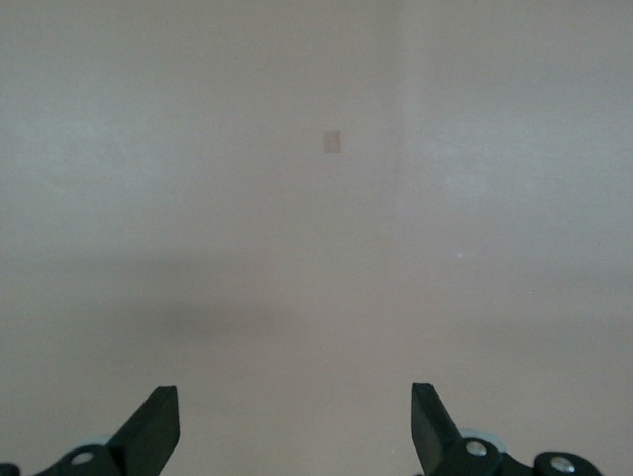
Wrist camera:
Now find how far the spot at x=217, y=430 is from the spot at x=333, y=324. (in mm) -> Measured in 3D, the distance from the spot at x=333, y=324 to the spot at x=217, y=430 is 245 millimetres.
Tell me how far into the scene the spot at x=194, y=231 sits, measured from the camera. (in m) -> The spot at x=194, y=231 appears at a camera distance of 0.569 metres.
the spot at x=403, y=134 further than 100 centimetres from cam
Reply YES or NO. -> NO
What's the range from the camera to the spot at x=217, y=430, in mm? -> Relative to the camera, the spot at x=217, y=430 sits at a depth of 602 millimetres.
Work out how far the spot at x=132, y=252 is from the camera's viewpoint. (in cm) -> From where the picture was taken, the spot at x=132, y=252 is about 57.3 centimetres away.
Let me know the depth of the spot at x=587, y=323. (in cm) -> Relative to the camera, the spot at x=587, y=323 sits at a depth of 57.3 centimetres.
